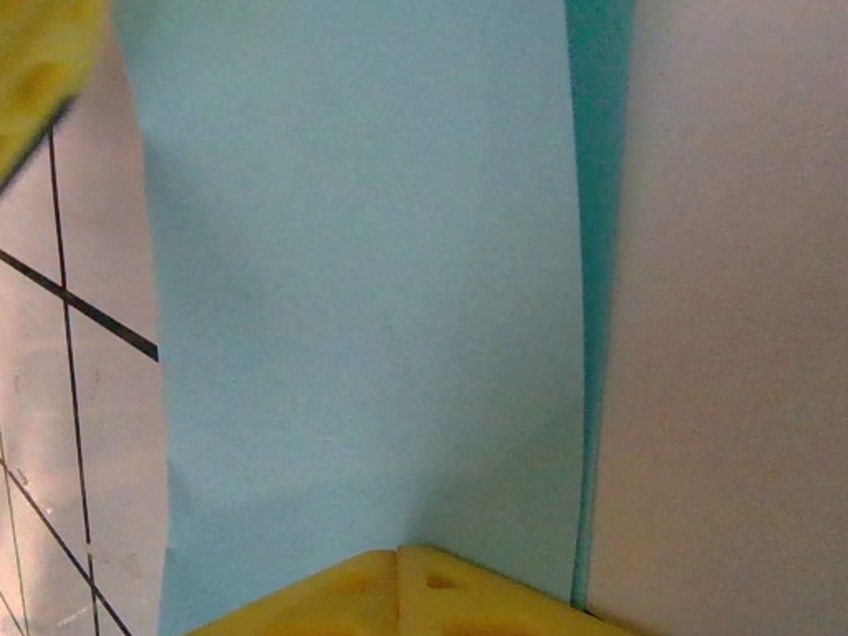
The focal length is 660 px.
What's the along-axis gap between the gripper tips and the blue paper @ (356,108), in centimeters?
1.1 centimeters.

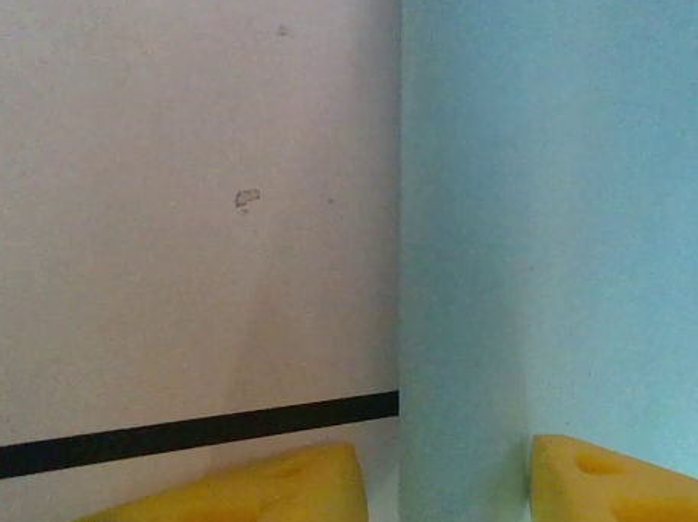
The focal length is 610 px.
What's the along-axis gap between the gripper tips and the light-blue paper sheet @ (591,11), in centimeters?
4.3 centimeters.

